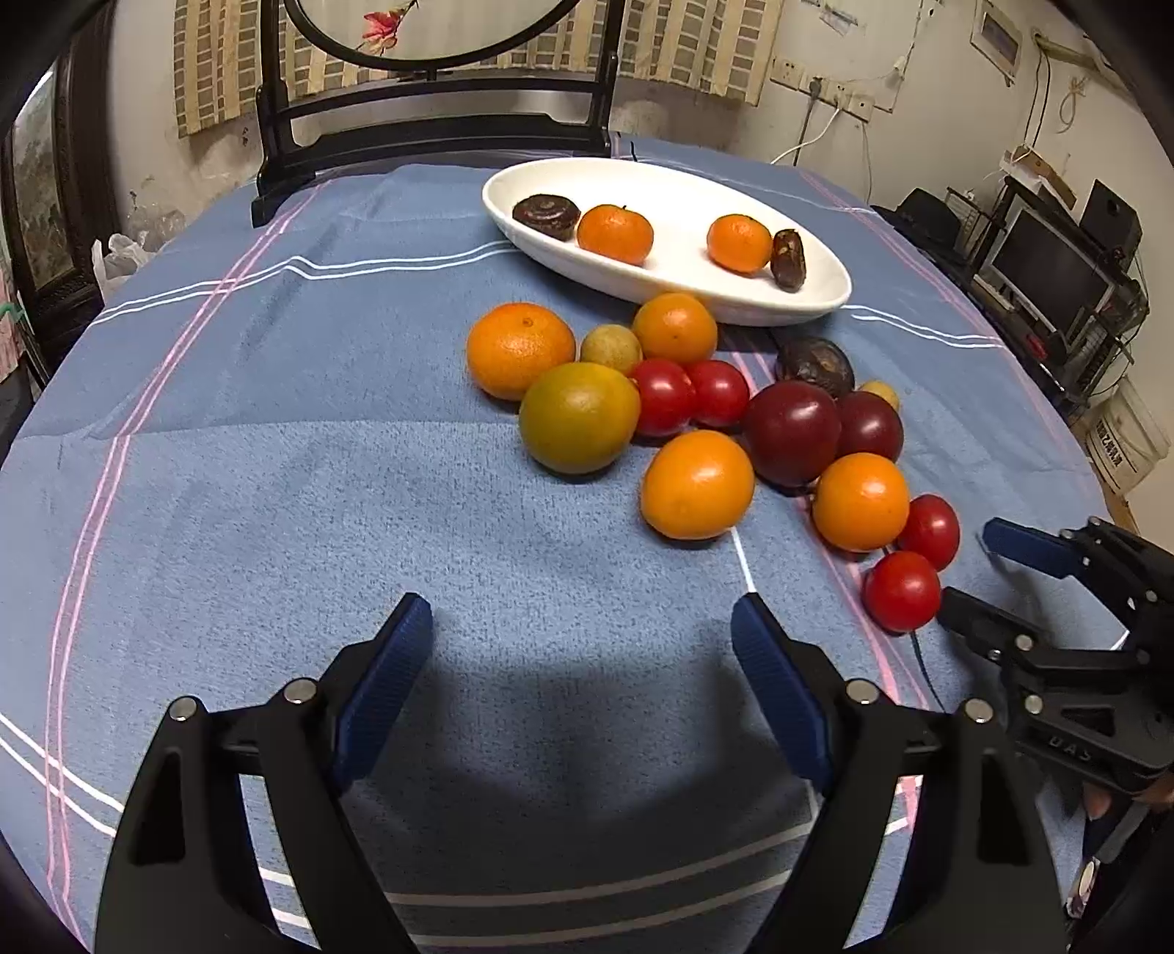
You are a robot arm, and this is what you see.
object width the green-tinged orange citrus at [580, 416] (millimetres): 38
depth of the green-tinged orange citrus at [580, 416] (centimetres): 13.9
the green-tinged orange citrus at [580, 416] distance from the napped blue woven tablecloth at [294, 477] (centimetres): 10.8
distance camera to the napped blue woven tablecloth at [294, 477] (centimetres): 14.4
